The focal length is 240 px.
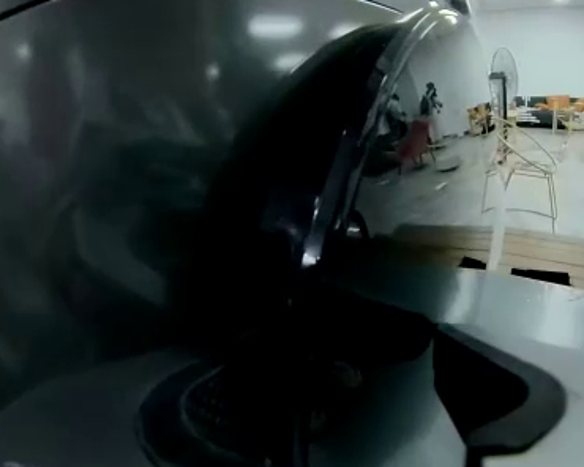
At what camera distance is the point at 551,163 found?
1.664 meters

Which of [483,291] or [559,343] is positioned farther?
[483,291]

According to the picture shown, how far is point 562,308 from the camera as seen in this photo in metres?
0.441

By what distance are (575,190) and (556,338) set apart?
6.786 ft

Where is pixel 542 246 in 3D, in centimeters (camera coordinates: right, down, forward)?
(125.0, 10.8, 79.3)

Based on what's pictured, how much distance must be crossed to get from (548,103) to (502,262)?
18.080 feet

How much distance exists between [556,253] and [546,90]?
17.443ft

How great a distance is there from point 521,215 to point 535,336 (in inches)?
52.05

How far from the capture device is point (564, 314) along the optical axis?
42.3cm

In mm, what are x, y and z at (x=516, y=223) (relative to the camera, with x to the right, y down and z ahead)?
(1500, -35, 1153)

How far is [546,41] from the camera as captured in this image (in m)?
2.051

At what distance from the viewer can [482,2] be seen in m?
2.559

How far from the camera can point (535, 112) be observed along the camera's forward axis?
9.043ft

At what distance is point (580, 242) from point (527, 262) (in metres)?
0.508

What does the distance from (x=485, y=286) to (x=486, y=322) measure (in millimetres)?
171

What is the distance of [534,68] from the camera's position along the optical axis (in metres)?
2.548

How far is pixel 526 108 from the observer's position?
3011mm

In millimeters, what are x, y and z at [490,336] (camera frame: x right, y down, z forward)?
(549, 326, 515)

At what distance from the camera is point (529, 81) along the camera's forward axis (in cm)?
276.4
